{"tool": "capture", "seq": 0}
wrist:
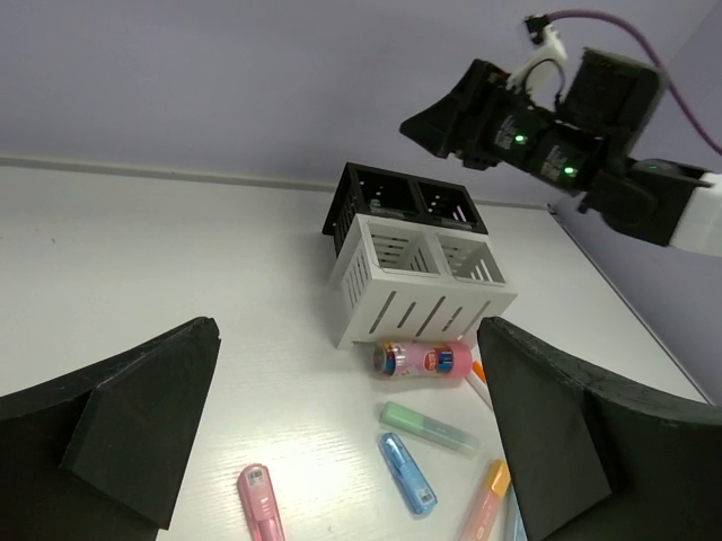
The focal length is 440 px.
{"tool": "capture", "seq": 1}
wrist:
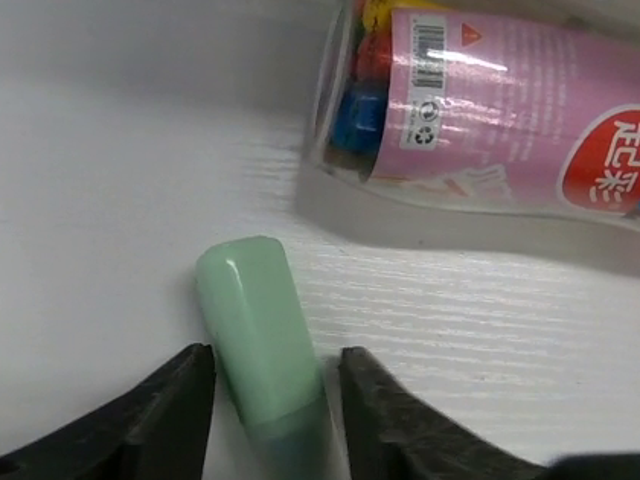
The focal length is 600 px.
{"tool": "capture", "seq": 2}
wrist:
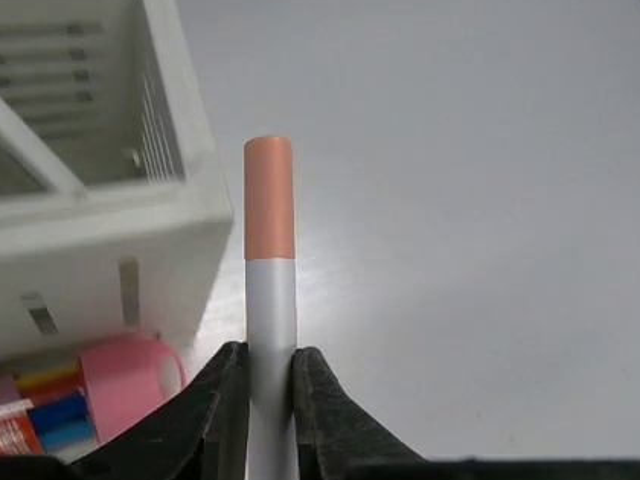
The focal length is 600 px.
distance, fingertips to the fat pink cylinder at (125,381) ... 4 inches
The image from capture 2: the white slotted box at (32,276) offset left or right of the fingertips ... 3 inches left
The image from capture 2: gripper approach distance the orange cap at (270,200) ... 1 inch
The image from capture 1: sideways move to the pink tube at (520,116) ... 2 inches right
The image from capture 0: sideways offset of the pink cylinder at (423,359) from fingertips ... 3 inches right
